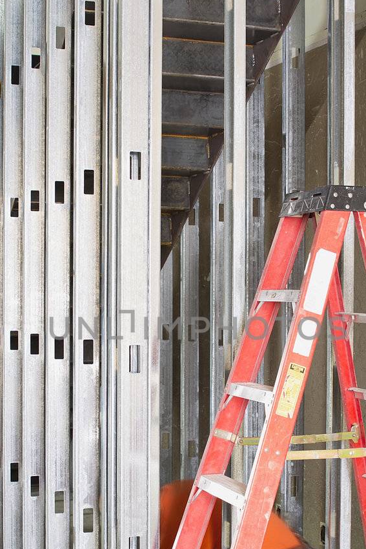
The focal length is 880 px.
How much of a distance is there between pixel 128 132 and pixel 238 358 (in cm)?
74

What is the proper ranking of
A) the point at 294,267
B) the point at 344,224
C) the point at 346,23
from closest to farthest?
1. the point at 344,224
2. the point at 346,23
3. the point at 294,267

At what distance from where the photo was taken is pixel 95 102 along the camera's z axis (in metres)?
2.92

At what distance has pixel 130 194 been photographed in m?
2.62

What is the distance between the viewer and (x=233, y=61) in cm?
269

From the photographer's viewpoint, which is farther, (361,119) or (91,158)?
(361,119)

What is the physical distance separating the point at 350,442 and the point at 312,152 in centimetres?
156

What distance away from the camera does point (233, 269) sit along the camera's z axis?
8.82 feet

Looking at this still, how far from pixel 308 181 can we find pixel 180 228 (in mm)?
860

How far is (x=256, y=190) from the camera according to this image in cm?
353

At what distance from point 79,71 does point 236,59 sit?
1.74 ft

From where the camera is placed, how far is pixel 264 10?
3419 millimetres

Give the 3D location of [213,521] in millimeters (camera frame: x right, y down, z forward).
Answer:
(107, 868, 3040)

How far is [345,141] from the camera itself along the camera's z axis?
2.80 meters

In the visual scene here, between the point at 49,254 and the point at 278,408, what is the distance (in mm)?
1303

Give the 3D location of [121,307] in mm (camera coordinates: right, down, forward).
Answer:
(-182, 97, 2603)

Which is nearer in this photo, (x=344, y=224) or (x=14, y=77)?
(x=344, y=224)

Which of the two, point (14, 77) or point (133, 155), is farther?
point (14, 77)

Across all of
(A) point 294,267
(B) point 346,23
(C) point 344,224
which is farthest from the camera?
(A) point 294,267

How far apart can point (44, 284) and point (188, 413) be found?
4.34ft

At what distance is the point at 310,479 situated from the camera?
12.6ft

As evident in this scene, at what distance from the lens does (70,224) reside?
3.25 metres

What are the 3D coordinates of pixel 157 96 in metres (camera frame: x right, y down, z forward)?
(-0.07, -0.53, 2.65)
